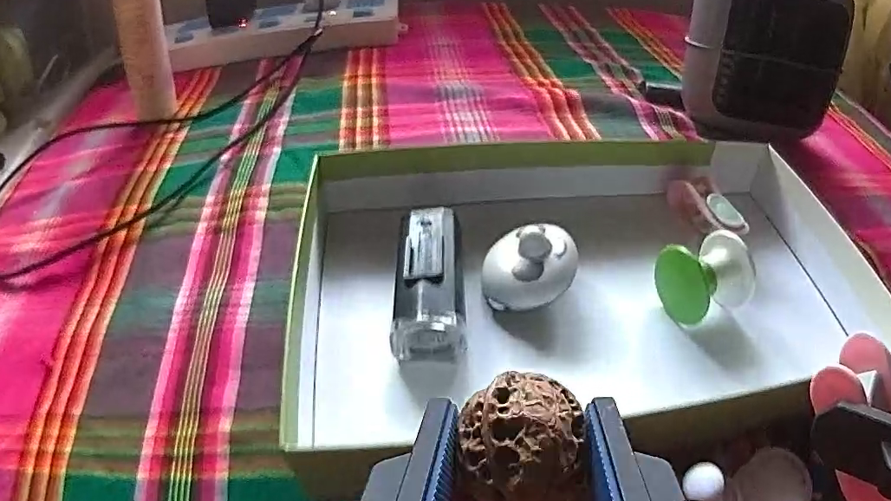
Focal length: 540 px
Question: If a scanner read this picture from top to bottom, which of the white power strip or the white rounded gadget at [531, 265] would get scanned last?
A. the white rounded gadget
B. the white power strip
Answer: A

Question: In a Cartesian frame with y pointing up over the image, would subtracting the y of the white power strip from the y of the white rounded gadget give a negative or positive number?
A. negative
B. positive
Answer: A

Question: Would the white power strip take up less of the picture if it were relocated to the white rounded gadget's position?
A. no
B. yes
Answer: A

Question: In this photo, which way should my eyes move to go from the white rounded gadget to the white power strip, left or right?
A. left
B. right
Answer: A

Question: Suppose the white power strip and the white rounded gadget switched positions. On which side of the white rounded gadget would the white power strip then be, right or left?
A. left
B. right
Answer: B

